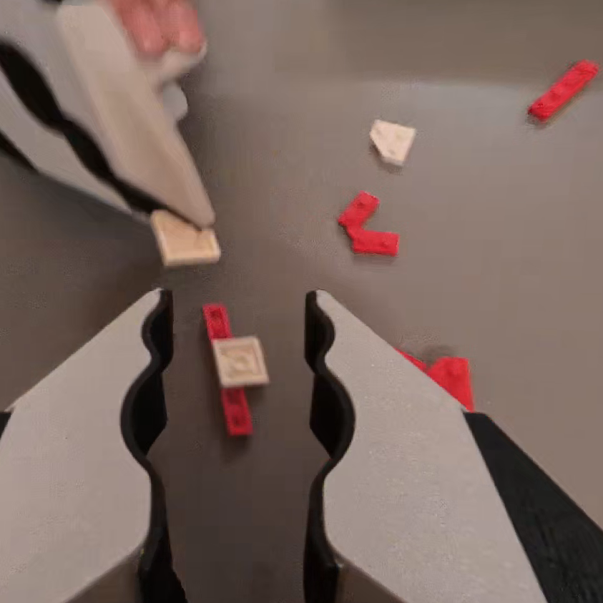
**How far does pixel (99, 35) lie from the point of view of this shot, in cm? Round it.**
15 centimeters.

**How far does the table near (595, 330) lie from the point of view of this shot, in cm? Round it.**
20 centimeters.

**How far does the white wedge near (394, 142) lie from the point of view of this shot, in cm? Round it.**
23 centimeters.

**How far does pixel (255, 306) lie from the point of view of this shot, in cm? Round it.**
21 centimeters.

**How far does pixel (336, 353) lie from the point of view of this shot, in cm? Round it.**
11 centimeters.

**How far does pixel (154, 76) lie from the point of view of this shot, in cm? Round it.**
17 centimeters.

